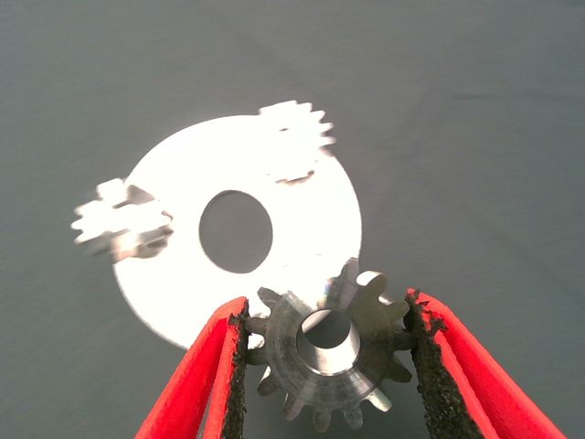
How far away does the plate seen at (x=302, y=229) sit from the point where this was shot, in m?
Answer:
0.207 metres
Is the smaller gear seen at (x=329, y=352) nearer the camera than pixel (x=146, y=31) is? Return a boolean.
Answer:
true
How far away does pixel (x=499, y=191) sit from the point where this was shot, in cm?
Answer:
21.8 centimetres
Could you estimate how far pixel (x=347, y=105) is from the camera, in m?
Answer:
0.223 metres
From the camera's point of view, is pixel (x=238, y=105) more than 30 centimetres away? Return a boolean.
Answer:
false
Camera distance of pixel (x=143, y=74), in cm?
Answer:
22.6 centimetres
